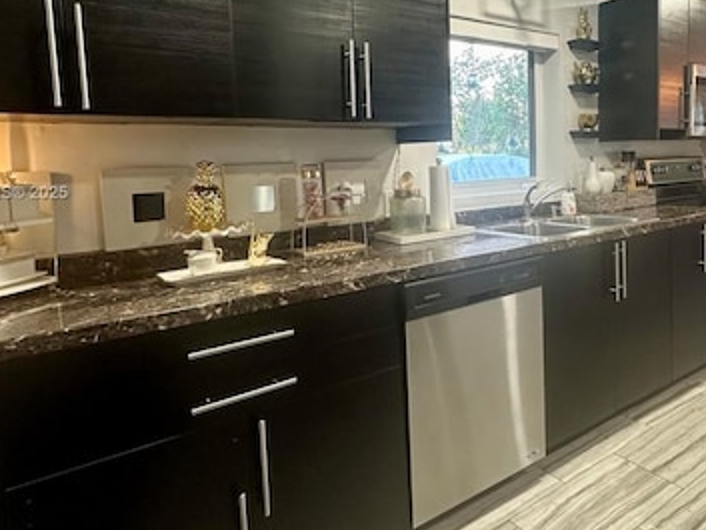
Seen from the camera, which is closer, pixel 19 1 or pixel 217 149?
pixel 19 1

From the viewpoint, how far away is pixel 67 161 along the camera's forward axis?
66.7 inches

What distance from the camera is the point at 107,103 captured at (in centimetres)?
140

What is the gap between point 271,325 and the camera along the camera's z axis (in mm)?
1417

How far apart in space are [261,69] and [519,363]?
139 cm

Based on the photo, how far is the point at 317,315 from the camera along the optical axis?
147 centimetres

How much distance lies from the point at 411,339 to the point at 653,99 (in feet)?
6.91

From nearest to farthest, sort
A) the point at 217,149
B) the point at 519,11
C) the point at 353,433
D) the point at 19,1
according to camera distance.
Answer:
the point at 19,1 → the point at 353,433 → the point at 217,149 → the point at 519,11

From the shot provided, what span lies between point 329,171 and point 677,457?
193cm

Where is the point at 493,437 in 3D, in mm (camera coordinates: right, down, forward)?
(540, 621, 1823)

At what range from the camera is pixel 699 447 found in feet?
6.59

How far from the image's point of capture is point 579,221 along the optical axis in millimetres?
2544

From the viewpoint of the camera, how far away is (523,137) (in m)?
2.65

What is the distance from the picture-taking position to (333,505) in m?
1.59

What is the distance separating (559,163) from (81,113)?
7.71ft

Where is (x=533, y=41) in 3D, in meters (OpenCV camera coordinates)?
(1.03, -1.28, 2.46)

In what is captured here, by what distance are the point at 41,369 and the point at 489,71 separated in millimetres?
2256

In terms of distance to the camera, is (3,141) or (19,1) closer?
(19,1)

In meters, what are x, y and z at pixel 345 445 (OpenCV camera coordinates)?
(0.01, 0.52, 1.57)

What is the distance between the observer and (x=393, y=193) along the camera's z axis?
220 cm

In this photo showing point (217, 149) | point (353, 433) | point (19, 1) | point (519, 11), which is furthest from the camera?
point (519, 11)

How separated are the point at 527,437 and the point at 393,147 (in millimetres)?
1342
